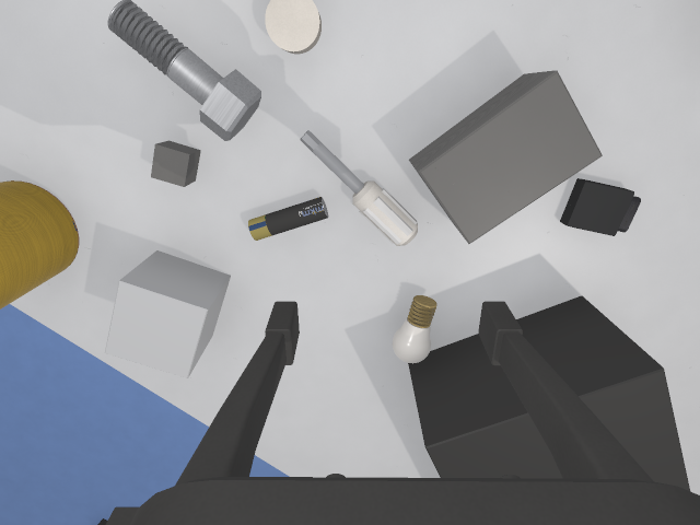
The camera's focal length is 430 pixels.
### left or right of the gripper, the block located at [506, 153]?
Right, I think.

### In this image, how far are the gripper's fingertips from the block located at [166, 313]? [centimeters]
Distance is 14.7 cm.

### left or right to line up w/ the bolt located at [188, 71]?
Going by the photo, left.

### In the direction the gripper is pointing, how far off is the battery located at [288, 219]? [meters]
0.108 m or so.

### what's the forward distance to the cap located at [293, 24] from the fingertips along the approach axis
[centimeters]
Approximately 11.4 cm.

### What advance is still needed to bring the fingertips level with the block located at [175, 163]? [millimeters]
Close to 105 mm.

